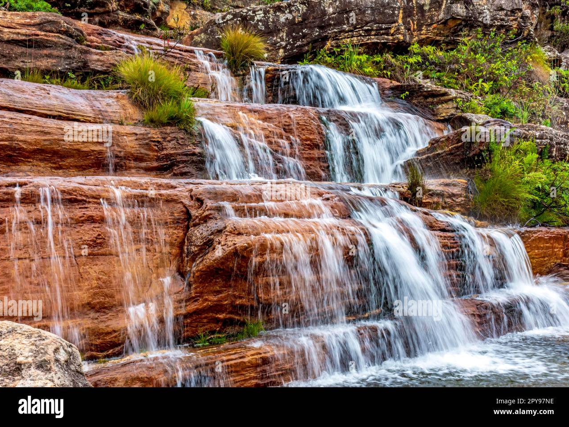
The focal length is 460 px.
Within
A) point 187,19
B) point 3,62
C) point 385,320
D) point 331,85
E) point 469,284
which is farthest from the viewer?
point 187,19

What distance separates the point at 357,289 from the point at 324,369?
992mm

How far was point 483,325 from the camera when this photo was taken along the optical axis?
16.8ft

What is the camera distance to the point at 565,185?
7754 mm

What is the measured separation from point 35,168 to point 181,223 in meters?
2.03

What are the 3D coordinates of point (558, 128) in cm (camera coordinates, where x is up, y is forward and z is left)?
(225, 1235, -728)

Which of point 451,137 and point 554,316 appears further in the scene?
point 451,137

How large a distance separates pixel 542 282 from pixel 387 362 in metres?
3.32

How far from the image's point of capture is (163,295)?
4101mm

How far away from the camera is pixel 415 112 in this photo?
9959 mm

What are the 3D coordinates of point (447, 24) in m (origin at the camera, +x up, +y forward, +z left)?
(5.07, 12.46, -4.38)

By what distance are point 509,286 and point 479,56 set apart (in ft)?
26.8

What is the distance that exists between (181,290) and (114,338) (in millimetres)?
674

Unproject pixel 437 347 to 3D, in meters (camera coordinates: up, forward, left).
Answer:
(-1.35, 4.70, -1.55)

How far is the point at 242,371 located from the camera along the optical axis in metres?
3.72

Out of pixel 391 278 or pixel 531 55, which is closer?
pixel 391 278

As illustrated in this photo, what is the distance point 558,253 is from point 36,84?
24.4 ft

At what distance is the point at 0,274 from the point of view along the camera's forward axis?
142 inches

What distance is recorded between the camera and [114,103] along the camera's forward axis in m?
6.51

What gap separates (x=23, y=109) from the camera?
544 cm

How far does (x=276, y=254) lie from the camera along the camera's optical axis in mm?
4301

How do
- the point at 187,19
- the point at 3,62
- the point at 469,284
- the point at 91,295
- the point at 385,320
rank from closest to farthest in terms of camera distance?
the point at 91,295
the point at 385,320
the point at 469,284
the point at 3,62
the point at 187,19

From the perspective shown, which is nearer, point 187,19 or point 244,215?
point 244,215
